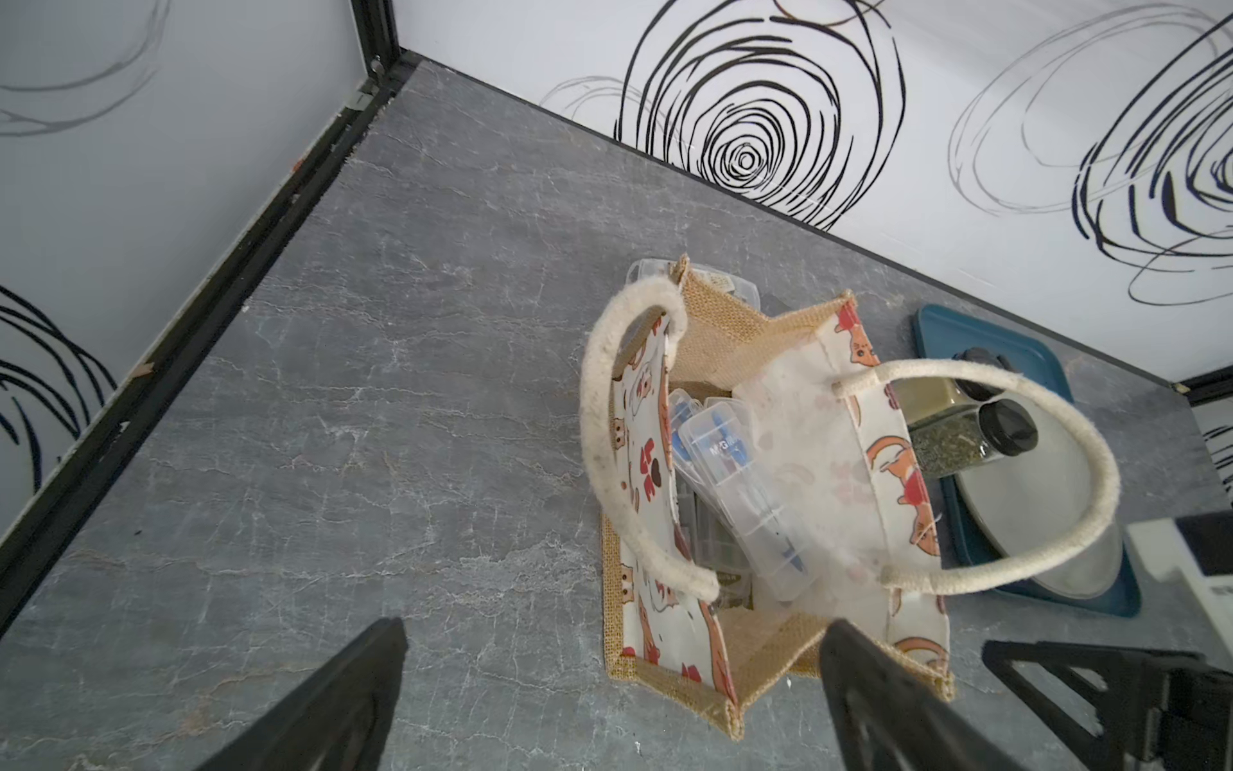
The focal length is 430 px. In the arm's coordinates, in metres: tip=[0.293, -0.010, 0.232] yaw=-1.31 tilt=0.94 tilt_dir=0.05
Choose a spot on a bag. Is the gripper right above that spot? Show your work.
Bag: at (794, 362)
Where the gripper would land: (523, 615)
Offset right in the image ~ 0.180 m
Offset up in the image ~ 0.159 m
Image right, in the arm's axes = (cos(yaw), sin(yaw)) = (cos(-1.31), sin(-1.31)) = (0.258, -0.966)
Image up, in the arm's axes = (-sin(yaw), cos(yaw)) = (0.966, 0.258)
Move = offset right * image right + offset up * image up = 0.180 * (0.258, -0.966) + 0.159 * (0.966, 0.258) = (0.200, -0.133) m
Target = tip + move = (0.293, -0.010) + (0.200, -0.133) = (0.493, -0.143) m
Distance to move = sqrt(0.200**2 + (-0.133)**2) = 0.240 m
Lined up (within 0.02 m)? 0.240 >= 0.02, so no
